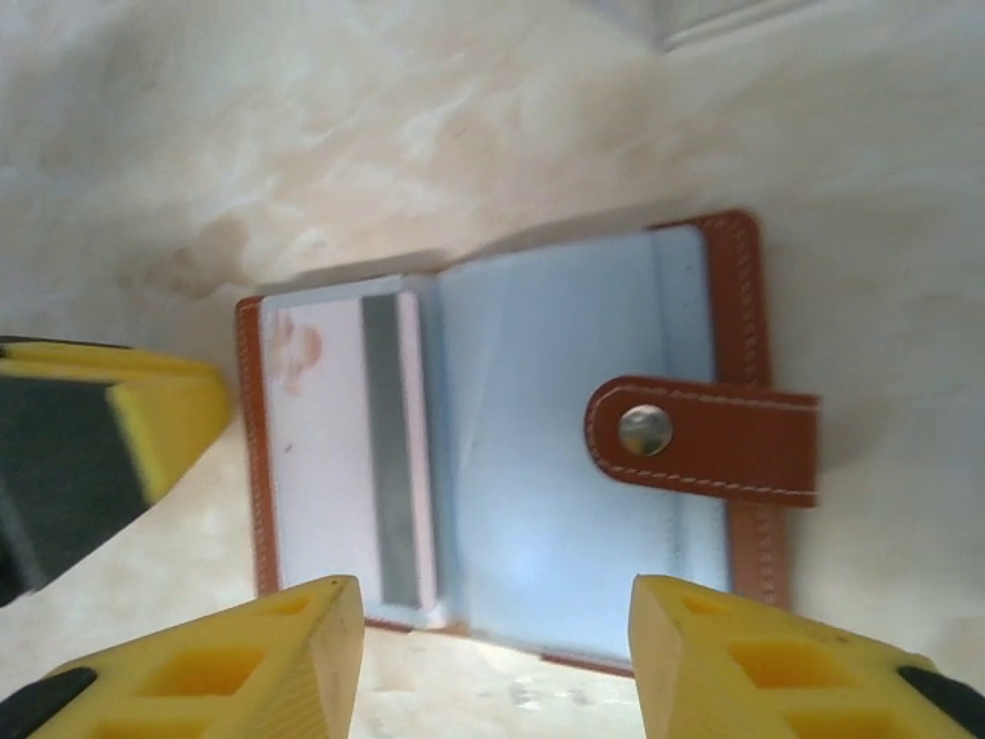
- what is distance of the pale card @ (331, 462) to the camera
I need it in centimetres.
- 17.6 centimeters
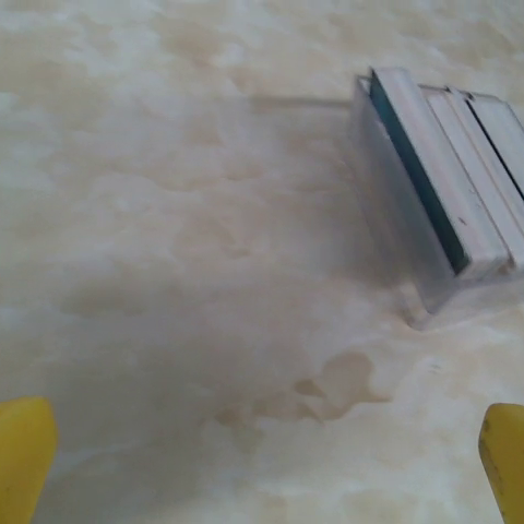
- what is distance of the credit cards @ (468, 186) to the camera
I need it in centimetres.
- 14.9 centimeters
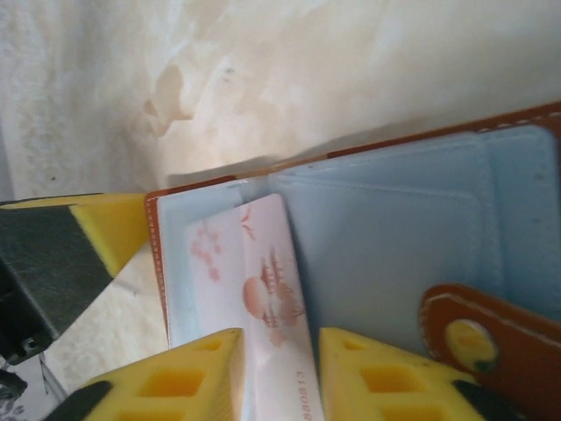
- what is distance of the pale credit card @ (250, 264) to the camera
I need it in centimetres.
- 11.0 centimeters
